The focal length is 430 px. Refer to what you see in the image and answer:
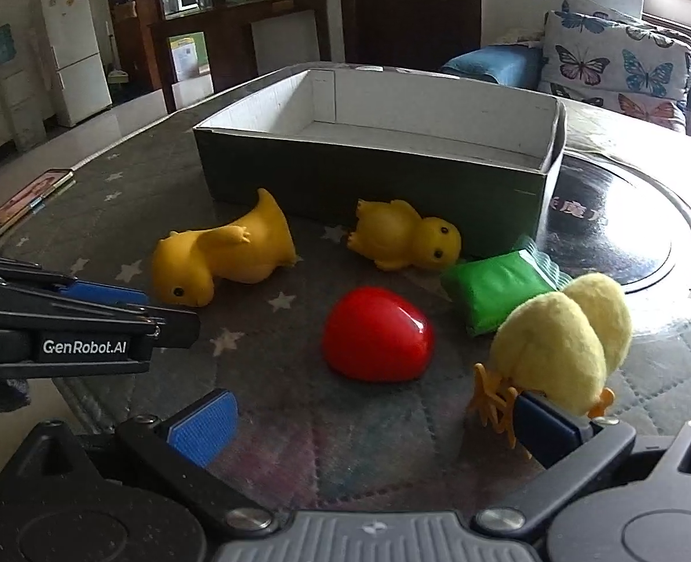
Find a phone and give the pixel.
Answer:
(21, 207)

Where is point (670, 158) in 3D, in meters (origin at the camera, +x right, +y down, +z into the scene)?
(0.374, -0.147, 0.382)

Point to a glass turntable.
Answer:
(636, 224)

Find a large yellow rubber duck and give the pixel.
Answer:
(224, 259)

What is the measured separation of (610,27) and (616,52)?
101 mm

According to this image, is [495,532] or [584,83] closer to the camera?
[495,532]

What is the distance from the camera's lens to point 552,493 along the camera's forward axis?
0.059m

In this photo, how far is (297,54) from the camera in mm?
2375

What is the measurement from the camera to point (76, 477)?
6.1 cm

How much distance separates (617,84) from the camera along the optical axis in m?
1.135

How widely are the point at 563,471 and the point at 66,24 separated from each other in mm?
4164

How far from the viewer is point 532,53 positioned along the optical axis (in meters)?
1.318

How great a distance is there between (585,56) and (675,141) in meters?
1.044

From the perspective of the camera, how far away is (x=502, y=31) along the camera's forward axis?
1.589 metres

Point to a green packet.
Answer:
(497, 294)

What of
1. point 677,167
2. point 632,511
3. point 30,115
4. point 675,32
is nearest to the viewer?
point 632,511

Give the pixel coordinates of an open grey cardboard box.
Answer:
[375, 172]

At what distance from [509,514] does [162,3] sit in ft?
14.606

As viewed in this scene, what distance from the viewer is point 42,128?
2.926m

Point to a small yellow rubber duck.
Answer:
(410,236)

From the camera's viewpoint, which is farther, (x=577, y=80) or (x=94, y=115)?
(x=94, y=115)

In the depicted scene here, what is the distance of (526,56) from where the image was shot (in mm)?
1276

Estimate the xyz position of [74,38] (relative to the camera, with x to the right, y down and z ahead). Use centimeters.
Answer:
(-236.2, -207.2, 272.7)
